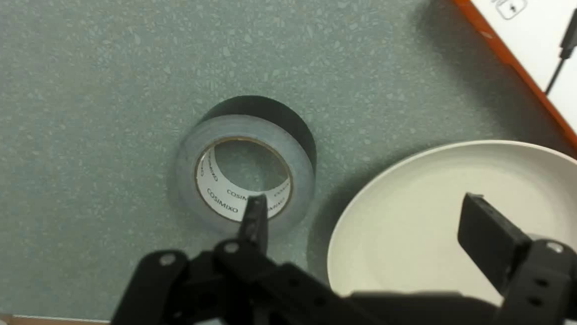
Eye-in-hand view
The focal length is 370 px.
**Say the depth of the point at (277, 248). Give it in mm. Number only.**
389

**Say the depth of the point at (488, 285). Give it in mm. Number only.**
371

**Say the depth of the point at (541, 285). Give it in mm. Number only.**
90

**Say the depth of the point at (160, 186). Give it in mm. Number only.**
369

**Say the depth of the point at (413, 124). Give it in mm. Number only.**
312

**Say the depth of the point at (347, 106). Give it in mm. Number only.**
312

